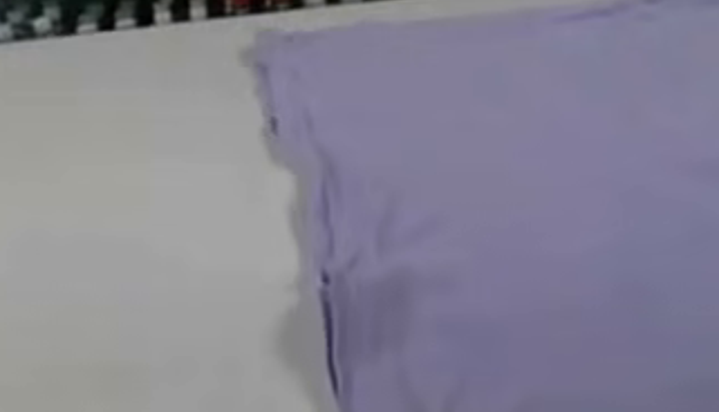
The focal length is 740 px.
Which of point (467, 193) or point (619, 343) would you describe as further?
point (467, 193)

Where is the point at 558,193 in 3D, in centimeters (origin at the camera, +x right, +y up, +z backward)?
(9.8, 0.5, -38.0)

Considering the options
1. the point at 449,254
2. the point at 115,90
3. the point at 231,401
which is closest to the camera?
the point at 231,401

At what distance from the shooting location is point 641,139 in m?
0.42

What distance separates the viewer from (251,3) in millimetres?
1458

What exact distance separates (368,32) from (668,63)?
201mm

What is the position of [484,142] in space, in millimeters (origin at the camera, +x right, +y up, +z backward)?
(69, 35, -424)

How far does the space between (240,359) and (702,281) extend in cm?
19.5

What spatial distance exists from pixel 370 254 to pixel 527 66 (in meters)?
0.22

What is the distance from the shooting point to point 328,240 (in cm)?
35.2

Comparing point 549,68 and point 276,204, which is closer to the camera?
point 276,204

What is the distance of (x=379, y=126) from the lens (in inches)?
17.42

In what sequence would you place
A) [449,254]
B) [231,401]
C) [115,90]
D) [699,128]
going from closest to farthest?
[231,401]
[449,254]
[699,128]
[115,90]

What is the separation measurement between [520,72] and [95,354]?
0.33 meters

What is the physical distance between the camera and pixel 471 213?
36.6cm

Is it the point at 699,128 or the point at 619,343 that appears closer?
the point at 619,343

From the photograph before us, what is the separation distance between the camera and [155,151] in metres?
0.45

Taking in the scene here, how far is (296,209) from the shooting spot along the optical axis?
15.09 inches

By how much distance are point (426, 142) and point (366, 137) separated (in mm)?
35

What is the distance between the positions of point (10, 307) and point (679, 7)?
0.50 m

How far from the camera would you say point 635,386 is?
0.27m

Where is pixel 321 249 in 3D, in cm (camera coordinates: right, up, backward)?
(-1.8, -2.1, -34.7)

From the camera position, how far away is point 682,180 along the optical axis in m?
0.39
